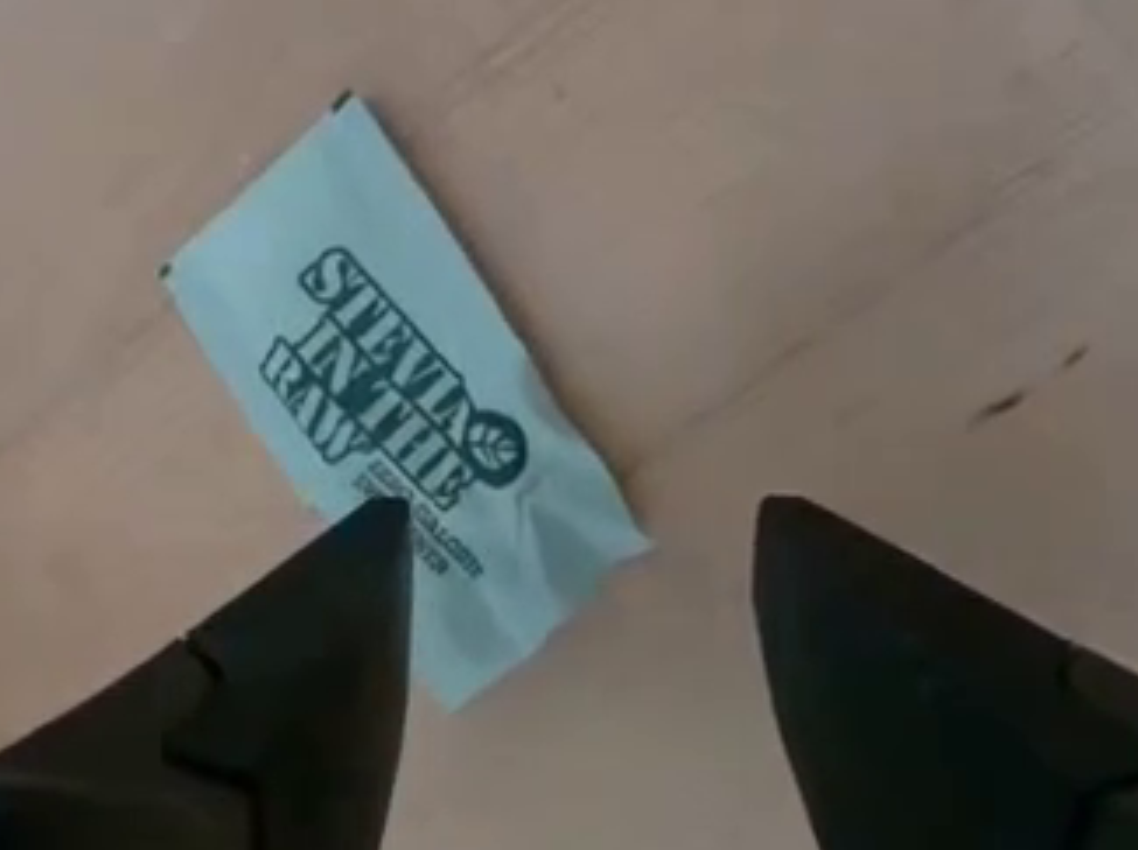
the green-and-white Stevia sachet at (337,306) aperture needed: 3.2 cm
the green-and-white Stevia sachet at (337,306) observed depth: 13.1 cm
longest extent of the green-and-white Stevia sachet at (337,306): 6.2 cm
